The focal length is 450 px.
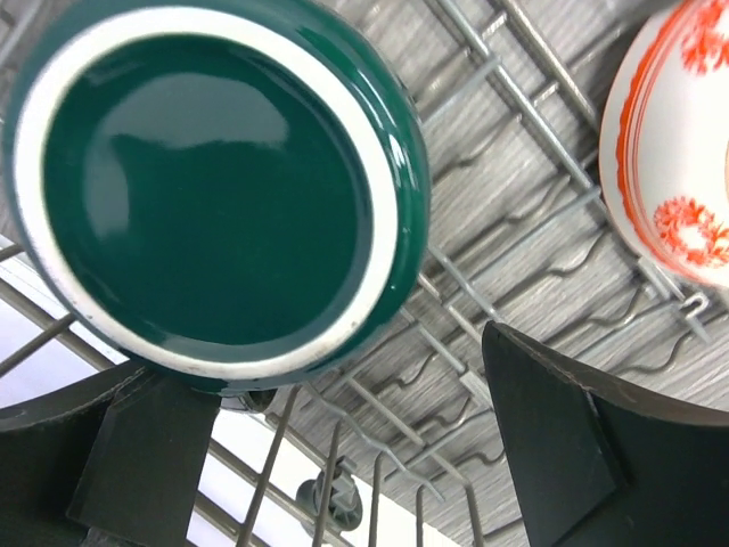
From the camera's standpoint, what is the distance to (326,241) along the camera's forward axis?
0.270ft

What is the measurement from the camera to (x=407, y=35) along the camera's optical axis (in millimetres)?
150

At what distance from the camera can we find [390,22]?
5.86 inches

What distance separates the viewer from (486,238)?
0.18 metres

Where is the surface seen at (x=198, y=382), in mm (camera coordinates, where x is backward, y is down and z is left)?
(-99, 24, 37)

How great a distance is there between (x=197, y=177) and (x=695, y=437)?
86 millimetres

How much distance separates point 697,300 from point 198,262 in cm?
19.0

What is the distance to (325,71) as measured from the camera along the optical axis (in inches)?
2.75

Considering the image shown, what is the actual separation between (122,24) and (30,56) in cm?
2.0

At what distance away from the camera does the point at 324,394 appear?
21.0 centimetres

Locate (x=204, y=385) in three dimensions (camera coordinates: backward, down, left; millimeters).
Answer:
(-100, 25, 36)

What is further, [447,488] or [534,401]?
[447,488]

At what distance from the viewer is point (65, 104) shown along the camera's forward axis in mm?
76

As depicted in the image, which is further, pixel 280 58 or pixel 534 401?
pixel 534 401

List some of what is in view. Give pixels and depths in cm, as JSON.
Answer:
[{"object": "bowl", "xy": [678, 149], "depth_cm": 12.3}]

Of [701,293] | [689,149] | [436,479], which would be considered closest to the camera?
[689,149]

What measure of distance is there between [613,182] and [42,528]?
169 mm

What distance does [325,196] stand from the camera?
7.9 cm
